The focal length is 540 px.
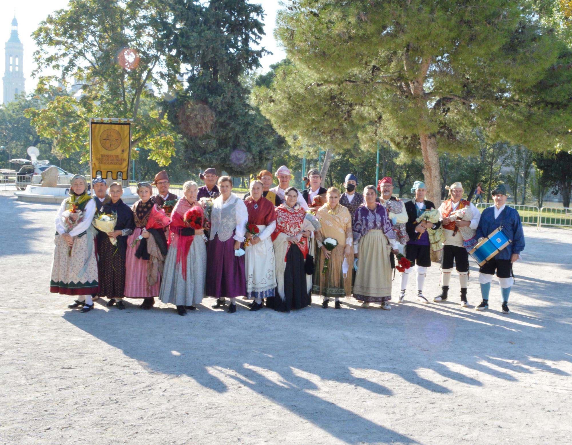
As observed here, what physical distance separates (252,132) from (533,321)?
23.4 metres

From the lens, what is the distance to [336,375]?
4902mm

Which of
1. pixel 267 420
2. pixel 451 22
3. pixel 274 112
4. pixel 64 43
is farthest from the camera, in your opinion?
pixel 64 43

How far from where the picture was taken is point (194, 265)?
705cm

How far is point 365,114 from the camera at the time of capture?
1323 centimetres

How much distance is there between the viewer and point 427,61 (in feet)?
37.5

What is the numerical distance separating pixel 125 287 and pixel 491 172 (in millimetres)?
34787

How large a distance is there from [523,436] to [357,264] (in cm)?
408

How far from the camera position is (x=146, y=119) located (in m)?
27.8

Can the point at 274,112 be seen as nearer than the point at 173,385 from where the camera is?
No

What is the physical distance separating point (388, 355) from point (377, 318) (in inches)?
63.8

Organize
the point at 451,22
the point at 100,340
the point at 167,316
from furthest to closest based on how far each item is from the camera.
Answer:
the point at 451,22, the point at 167,316, the point at 100,340

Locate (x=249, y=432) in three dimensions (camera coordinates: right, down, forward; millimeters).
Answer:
(-255, 1467, 3756)

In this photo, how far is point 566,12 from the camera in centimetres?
1816

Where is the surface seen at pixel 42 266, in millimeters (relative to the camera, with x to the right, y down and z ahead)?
(-4496, 813, 9906)

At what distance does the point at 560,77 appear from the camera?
10906 millimetres

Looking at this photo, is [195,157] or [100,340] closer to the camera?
[100,340]

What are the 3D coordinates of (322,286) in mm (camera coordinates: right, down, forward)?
(527, 922, 7754)

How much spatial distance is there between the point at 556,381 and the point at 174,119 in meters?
26.6

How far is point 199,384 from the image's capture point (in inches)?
180

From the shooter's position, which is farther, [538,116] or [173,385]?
[538,116]

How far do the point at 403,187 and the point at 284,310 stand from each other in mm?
38843

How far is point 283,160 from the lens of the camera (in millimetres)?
45500
